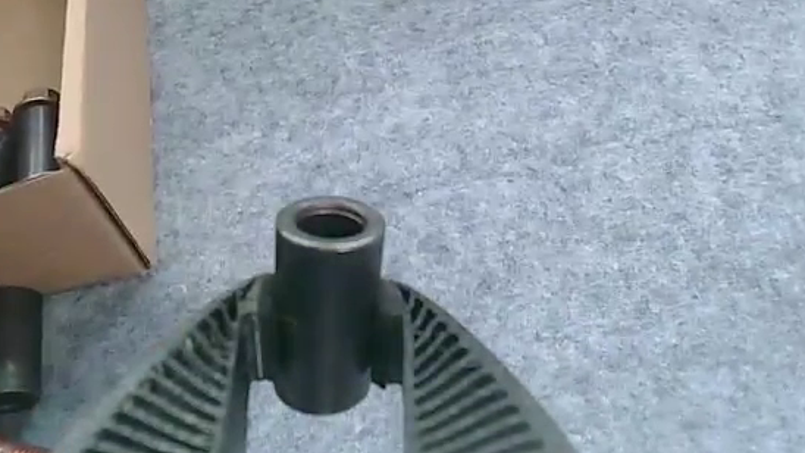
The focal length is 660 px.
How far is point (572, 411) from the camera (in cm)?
19.7
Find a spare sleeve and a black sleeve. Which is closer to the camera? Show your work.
Spare sleeve: at (8, 350), depth ≈ 19.6 cm
Black sleeve: at (325, 306), depth ≈ 11.0 cm
Depths: 11.0 < 19.6
Closer: black sleeve
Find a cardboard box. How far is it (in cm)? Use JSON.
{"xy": [105, 84], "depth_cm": 21.3}
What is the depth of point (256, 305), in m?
0.12
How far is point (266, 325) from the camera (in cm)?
11.5
